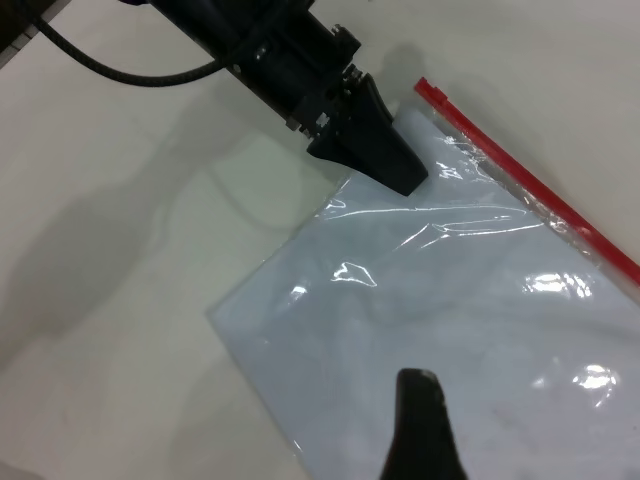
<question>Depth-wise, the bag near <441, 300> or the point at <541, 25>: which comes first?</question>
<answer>The bag near <441, 300></answer>
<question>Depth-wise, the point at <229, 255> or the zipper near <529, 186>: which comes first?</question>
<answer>The zipper near <529, 186></answer>
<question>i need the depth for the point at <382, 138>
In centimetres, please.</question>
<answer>About 36.6 centimetres</answer>
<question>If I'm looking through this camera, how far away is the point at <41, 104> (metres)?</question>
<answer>About 0.631 metres</answer>
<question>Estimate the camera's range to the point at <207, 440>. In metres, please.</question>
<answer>About 0.409 metres</answer>
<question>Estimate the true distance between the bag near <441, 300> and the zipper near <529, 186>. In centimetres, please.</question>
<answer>About 9.5 centimetres</answer>
